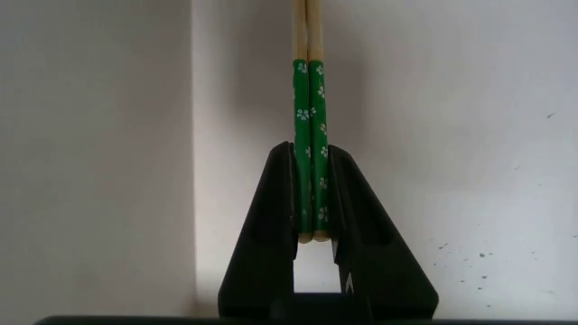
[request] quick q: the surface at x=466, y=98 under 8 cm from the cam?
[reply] No.
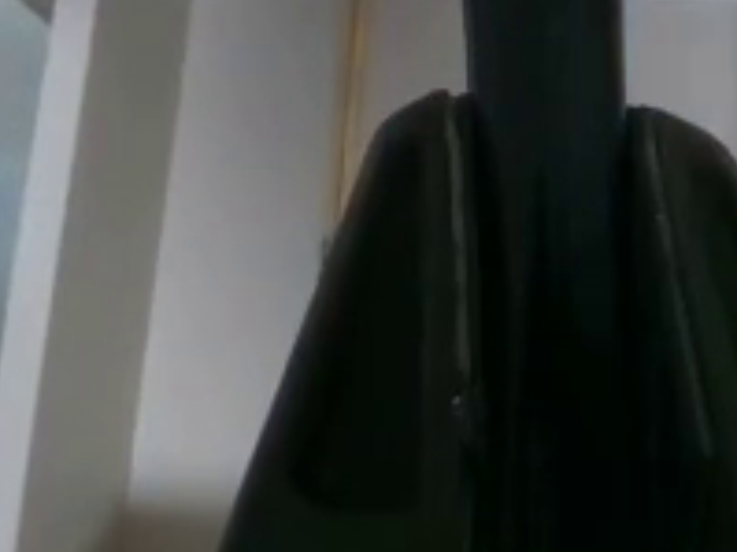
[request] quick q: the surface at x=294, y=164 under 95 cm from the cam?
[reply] Yes.
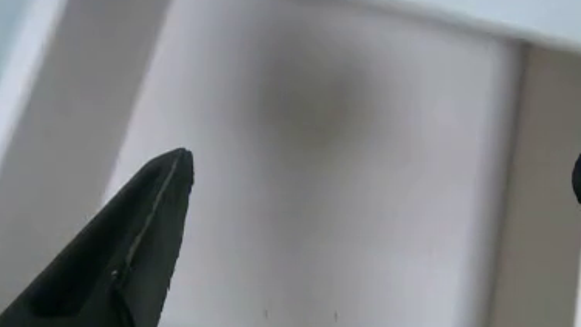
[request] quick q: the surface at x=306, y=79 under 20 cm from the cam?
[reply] No.
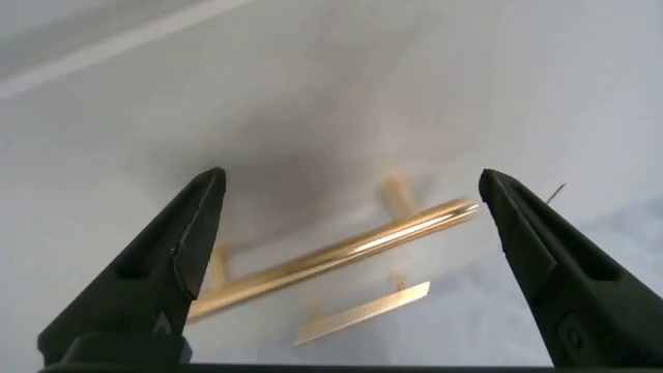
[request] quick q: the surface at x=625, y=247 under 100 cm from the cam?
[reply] Yes.
